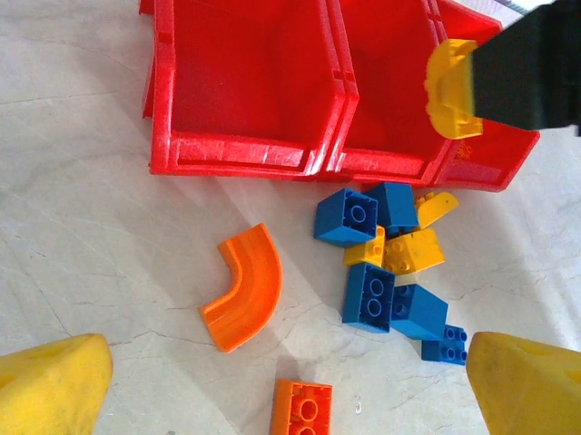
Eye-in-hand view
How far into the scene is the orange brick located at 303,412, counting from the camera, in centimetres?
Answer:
approx. 22.9 centimetres
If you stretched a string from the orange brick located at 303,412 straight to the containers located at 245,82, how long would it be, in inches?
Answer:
approx. 10.0 inches
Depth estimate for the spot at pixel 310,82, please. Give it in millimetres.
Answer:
approx. 259 millimetres
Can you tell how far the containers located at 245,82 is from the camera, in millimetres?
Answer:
approx. 299 millimetres
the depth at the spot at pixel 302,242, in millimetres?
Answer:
approx. 284 millimetres
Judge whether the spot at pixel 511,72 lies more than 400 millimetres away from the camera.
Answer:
no
